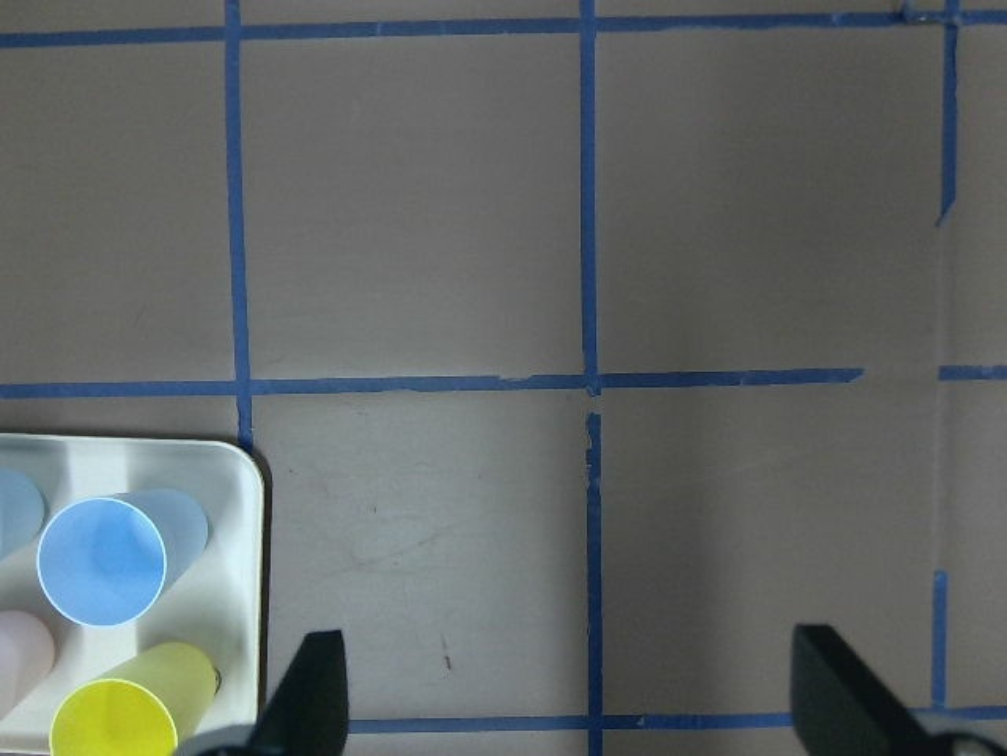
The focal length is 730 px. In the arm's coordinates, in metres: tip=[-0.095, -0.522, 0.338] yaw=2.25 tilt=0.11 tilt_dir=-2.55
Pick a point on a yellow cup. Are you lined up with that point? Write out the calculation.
Yellow cup: pixel (118, 715)
Spot straight below the gripper: (526, 464)
Gap right in the image ≈ -0.265 m
Gap up in the image ≈ -0.151 m
Image right, in the arm's axes = (cos(yaw), sin(yaw)) = (cos(2.25), sin(2.25)) = (-0.628, 0.778)
Image up, in the arm's axes = (-sin(yaw), cos(yaw)) = (-0.778, -0.628)
Move = gap right · image right + gap up · image up = -0.265 · (-0.628, 0.778) + (-0.151) · (-0.778, -0.628) = (0.284, -0.111) m
New position = tip + move = (-0.095, -0.522) + (0.284, -0.111) = (0.189, -0.633) m
Distance to move = √(0.284² + (-0.111)²) = 0.305 m
Lined up (within 0.02 m)? 0.305 ≥ 0.02, so no
